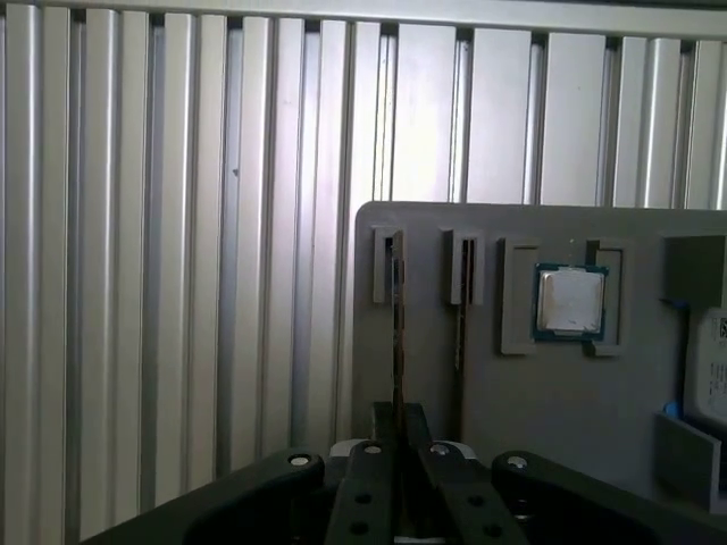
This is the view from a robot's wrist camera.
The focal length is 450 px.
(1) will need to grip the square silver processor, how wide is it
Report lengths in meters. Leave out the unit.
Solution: 0.032
